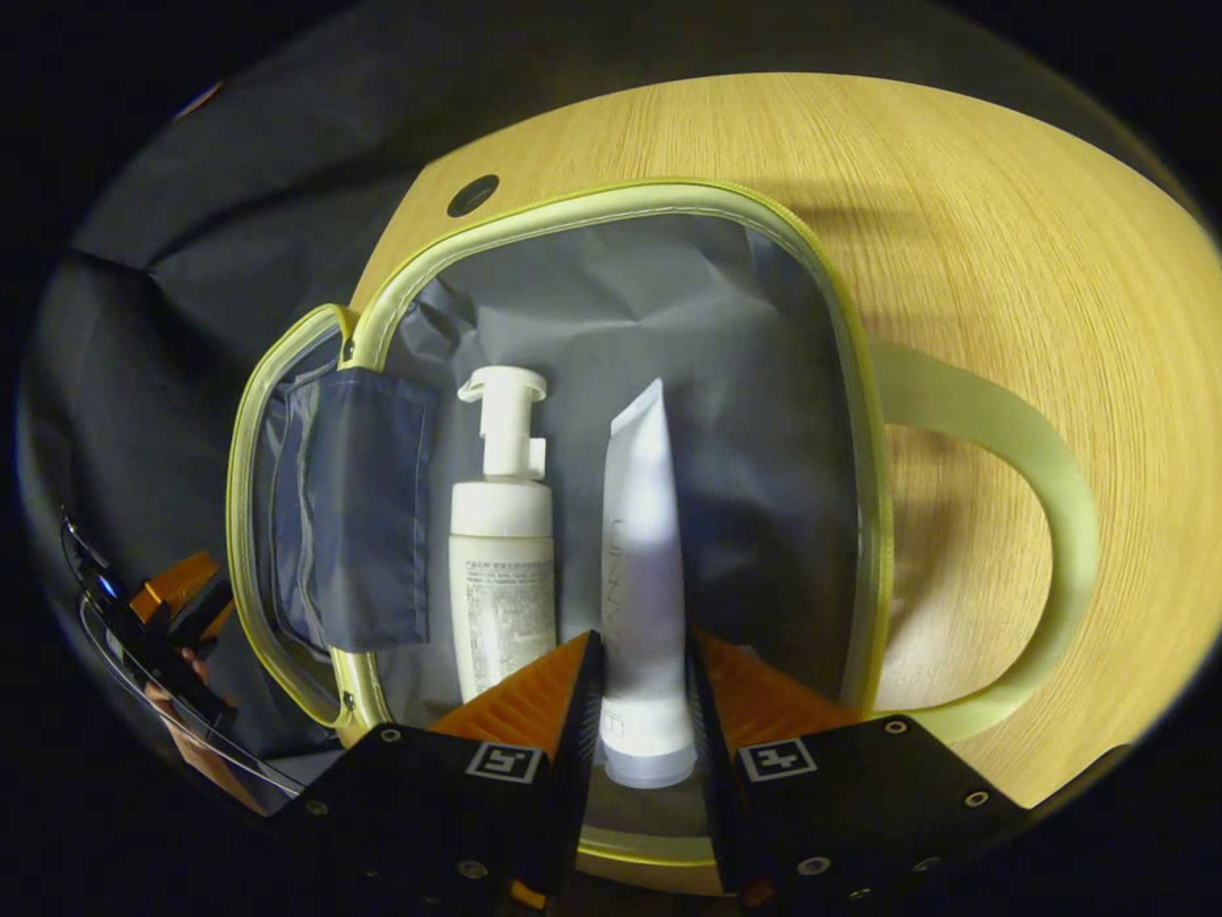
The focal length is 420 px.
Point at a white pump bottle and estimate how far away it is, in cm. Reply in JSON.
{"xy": [499, 506], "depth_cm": 16.4}
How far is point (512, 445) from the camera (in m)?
0.181
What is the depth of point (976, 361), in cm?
12.9
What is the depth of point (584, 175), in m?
0.217
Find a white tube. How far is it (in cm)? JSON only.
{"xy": [645, 701], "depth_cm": 11.0}
